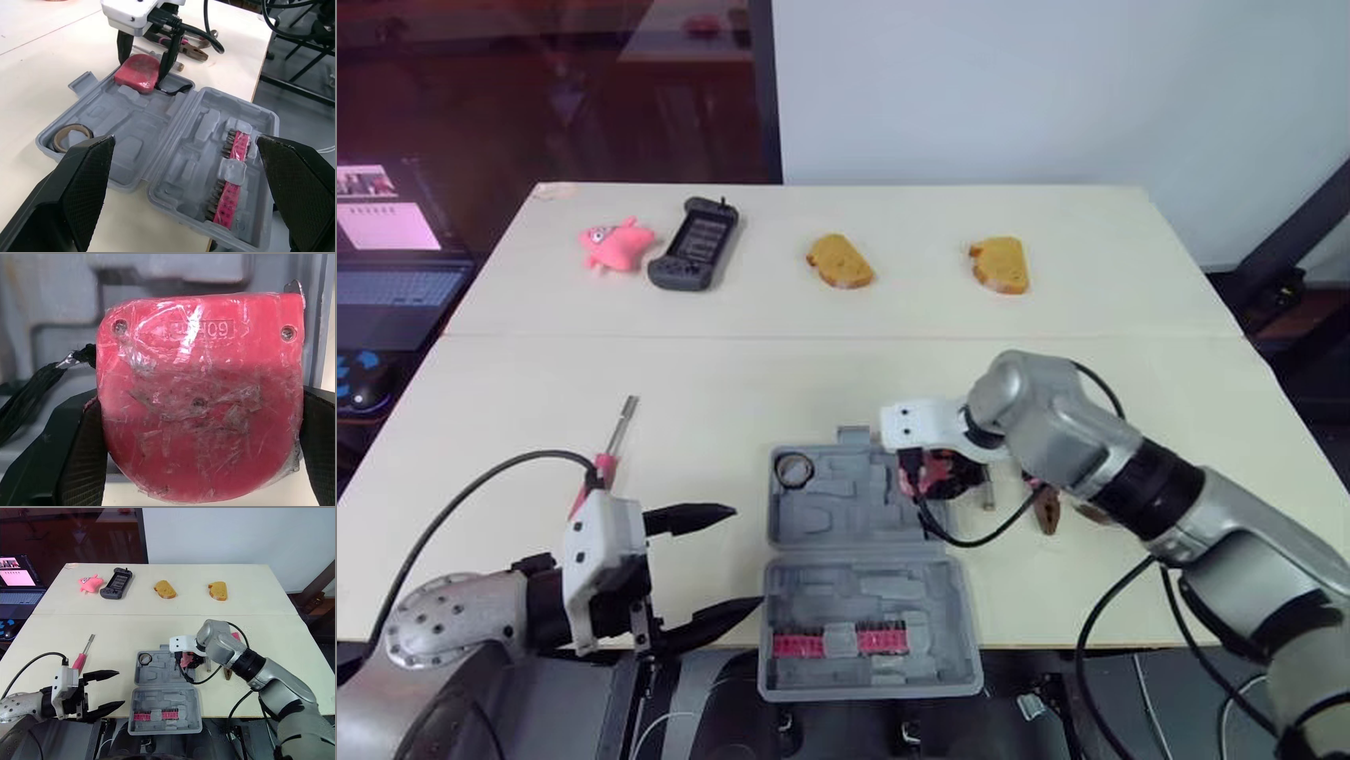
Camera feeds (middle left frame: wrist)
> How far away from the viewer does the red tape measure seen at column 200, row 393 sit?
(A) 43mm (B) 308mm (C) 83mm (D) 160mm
C
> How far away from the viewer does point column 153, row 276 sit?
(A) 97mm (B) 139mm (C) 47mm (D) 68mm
A
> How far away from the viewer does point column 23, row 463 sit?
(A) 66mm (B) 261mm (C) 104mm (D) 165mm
A
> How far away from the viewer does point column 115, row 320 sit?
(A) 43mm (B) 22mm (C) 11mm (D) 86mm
D
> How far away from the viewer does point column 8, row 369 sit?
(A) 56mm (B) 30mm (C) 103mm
C
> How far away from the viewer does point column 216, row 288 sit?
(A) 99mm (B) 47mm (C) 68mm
A
